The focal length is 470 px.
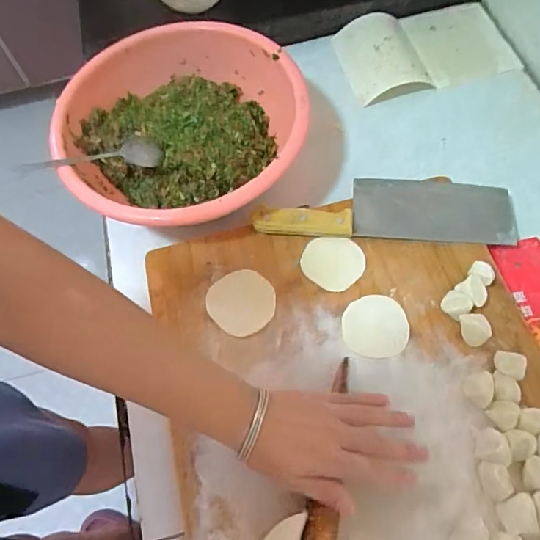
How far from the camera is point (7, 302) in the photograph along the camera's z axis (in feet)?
0.96

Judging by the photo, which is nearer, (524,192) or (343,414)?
(343,414)

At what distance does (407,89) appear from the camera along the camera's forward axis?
0.64m

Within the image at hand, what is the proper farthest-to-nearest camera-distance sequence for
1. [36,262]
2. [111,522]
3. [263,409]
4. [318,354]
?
1. [111,522]
2. [318,354]
3. [263,409]
4. [36,262]

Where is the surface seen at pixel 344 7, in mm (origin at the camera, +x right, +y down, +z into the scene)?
(104, -365, 661)

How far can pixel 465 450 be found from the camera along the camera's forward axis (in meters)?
0.43

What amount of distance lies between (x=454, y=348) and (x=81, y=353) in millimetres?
343

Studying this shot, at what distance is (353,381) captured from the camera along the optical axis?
46.8cm

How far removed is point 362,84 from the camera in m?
0.65

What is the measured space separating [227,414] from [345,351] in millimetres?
158

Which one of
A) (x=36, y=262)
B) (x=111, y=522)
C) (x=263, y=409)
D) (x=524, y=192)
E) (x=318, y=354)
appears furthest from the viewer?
(x=111, y=522)

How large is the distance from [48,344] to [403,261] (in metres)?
0.36

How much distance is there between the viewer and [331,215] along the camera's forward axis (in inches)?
20.73

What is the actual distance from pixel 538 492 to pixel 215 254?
1.246 ft

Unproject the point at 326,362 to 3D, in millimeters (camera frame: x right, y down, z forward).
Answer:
(56, 92, 475)

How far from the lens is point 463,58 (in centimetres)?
68.3

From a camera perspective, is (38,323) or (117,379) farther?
(117,379)

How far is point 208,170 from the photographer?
0.55 metres

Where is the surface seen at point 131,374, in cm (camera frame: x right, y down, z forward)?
(-10.0, 7.6, 34.4)

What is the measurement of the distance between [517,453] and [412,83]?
18.43 inches

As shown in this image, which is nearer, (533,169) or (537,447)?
(537,447)

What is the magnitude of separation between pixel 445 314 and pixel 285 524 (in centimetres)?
24.8

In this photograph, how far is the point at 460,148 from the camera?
60.6 centimetres
